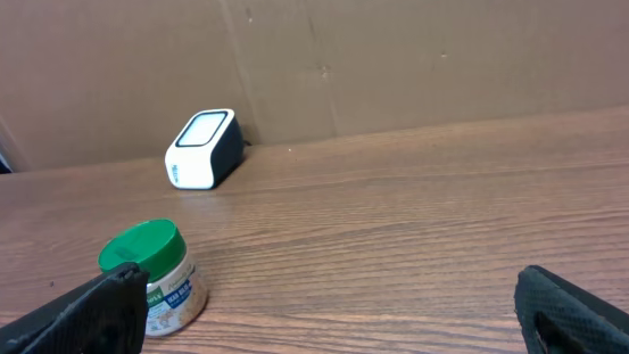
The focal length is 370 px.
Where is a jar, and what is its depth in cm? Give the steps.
Position in the image: (150, 245)
Edges: (127, 230), (188, 322)
Apparent span = √((188 − 127)² + (322 − 230)²) = 110 px
Physical span ≈ 10.0 cm
Distance from the camera = focal length × physical span / apparent span = 370 × 10.0 / 110 = 33.6 cm
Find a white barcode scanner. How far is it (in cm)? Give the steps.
Position in the image: (203, 156)
Edges: (167, 149), (242, 149)
Apparent span = 242 − 167 = 75 px
Physical span ≈ 11.6 cm
Distance from the camera = focal length × physical span / apparent span = 370 × 11.6 / 75 = 57.2 cm
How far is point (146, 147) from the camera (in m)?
0.77
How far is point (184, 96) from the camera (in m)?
0.69
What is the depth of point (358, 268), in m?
0.36
